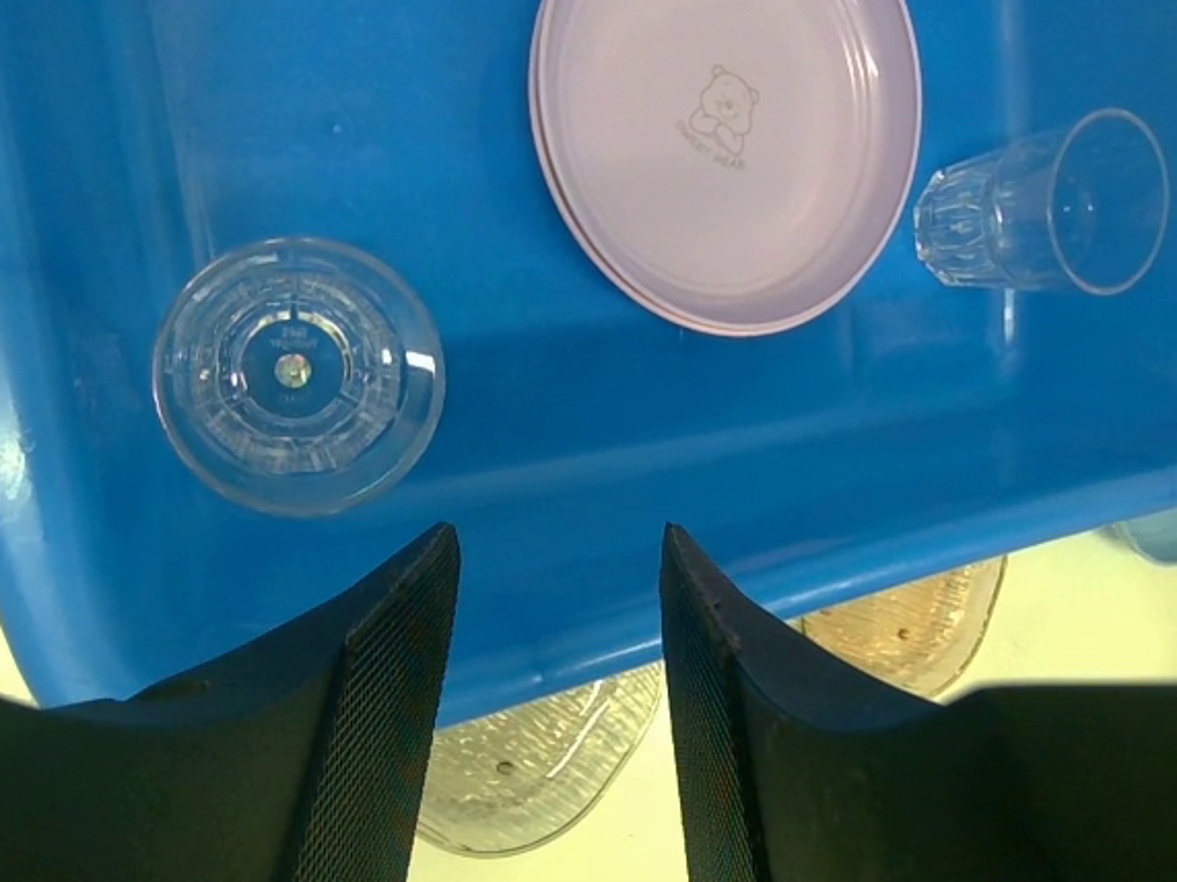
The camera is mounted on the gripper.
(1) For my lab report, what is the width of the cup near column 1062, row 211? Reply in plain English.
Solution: 71 millimetres
